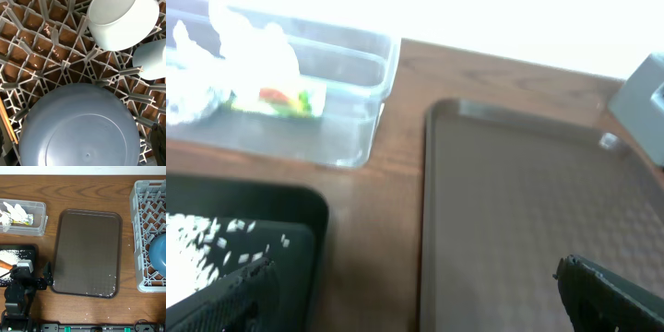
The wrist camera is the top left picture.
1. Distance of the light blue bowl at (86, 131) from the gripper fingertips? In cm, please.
11.8 centimeters.
